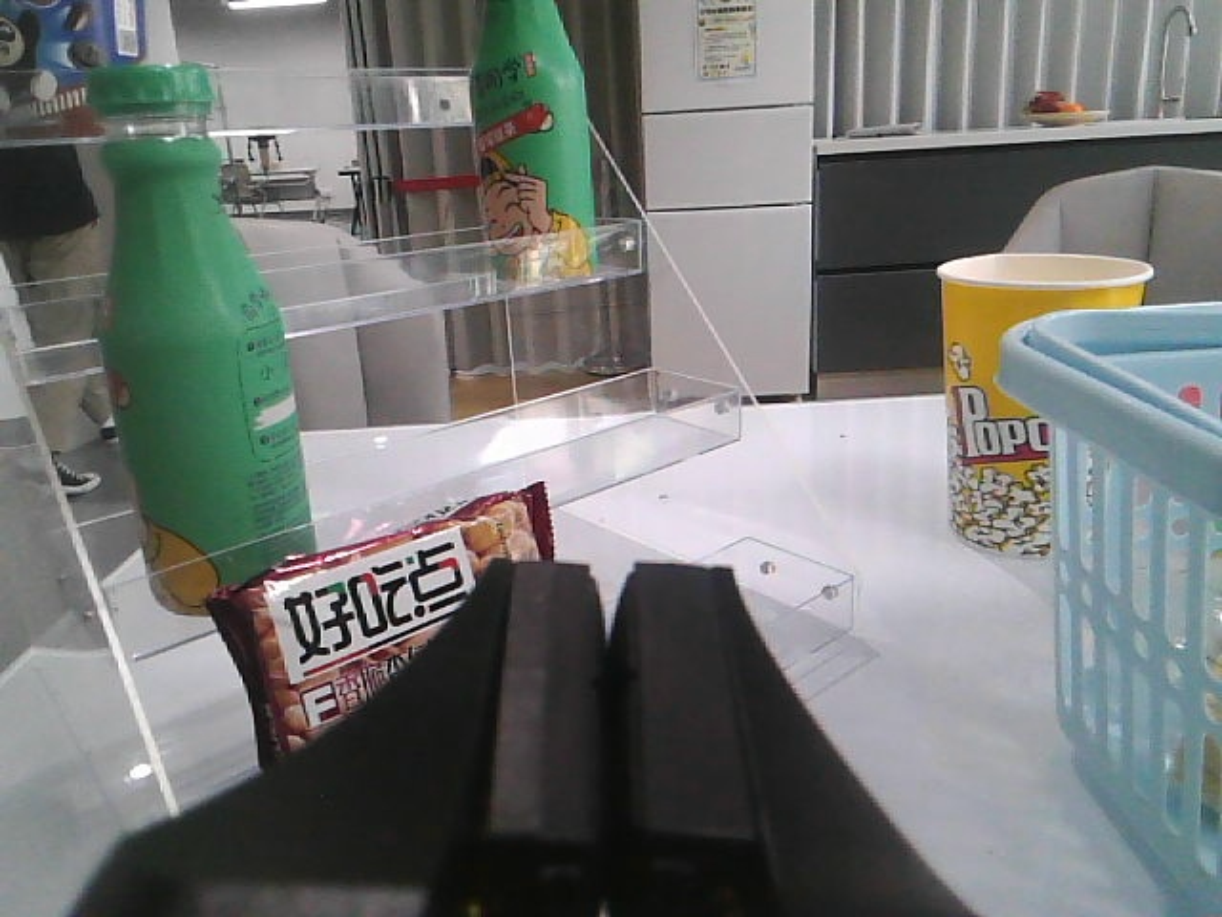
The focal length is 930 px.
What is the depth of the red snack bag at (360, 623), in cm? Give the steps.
True size ≈ 13.4 cm
Edge pixels: (243, 677), (551, 537)
Size in the image = √((551 − 243)² + (677 − 537)²) = 338 px
Distance from the camera = focal length × true size / size in the image = 930 × 13.4 / 338 = 36.9 cm
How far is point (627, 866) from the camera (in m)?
0.069
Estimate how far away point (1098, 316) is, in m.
0.398
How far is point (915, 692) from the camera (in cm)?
46.6
